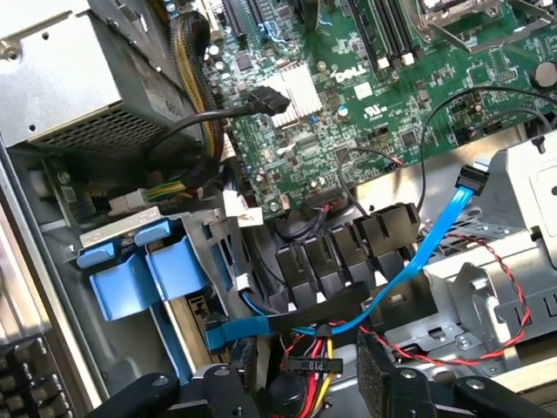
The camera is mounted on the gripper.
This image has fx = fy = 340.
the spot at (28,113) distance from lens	6 in
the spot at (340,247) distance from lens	9 in
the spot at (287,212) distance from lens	12 in
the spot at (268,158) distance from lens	12 in
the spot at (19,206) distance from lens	6 in
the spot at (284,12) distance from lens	12 in
